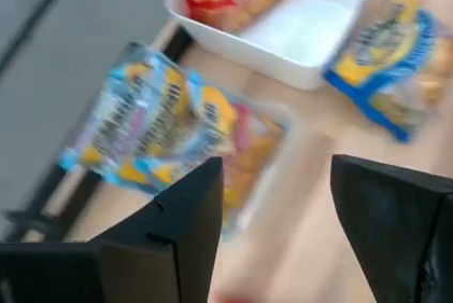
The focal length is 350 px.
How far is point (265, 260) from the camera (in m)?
0.355
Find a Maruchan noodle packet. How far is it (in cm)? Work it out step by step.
Pixel: (396, 69)
Opposite edges: (363, 112), (434, 17)
Span in pixels = √((434 - 363)² + (112 - 17)²) = 119 px
Actual span ≈ 12.2 cm
Distance = focal length × actual span / span in pixels = 350 × 12.2 / 119 = 35.9 cm
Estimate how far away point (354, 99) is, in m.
0.357
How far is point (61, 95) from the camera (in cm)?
138.7
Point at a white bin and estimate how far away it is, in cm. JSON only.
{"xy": [291, 39], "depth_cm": 43.2}
